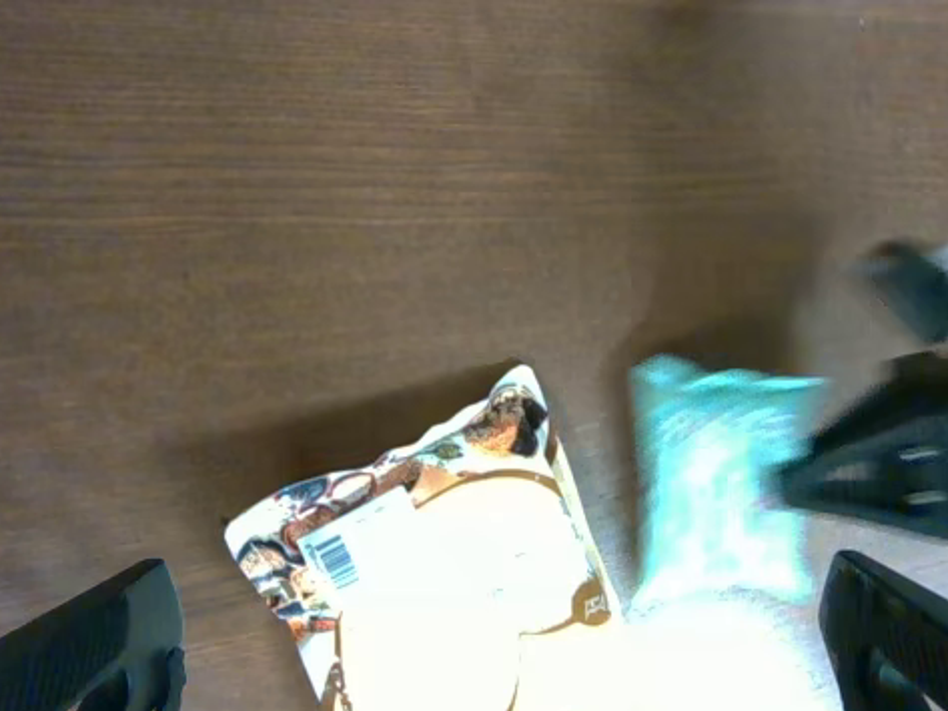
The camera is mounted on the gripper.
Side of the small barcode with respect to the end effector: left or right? To center on the small barcode, the arm must translate left.
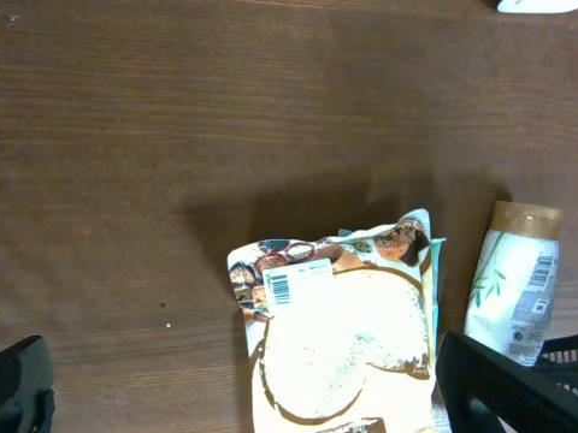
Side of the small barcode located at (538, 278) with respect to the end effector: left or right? To center on the small barcode located at (538, 278), the arm must translate right.
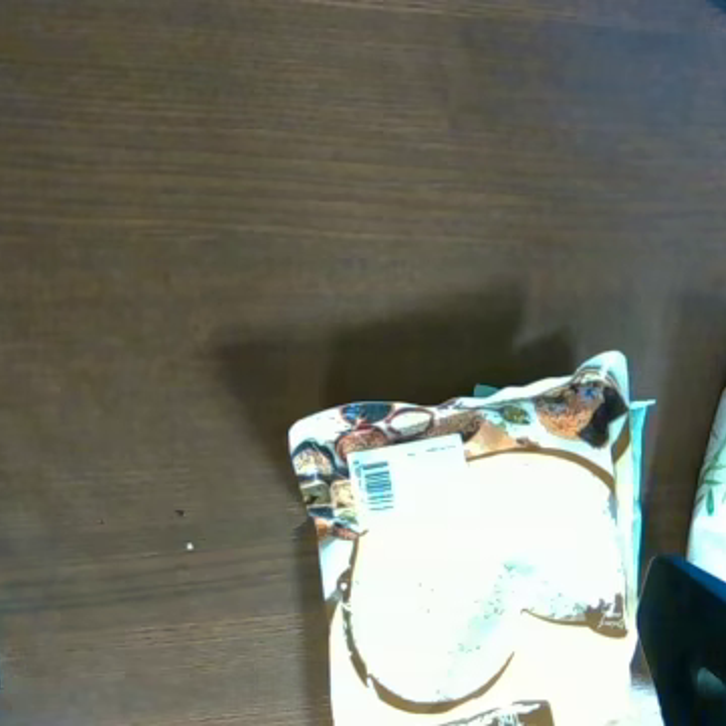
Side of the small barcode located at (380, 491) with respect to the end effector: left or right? To center on the small barcode located at (380, 491), the arm must translate right.
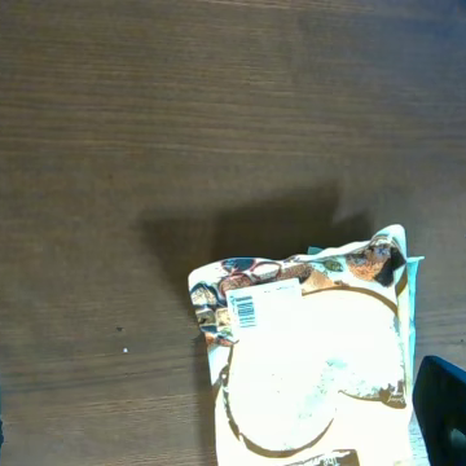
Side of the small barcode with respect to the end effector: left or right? To center on the small barcode, the arm must translate right.
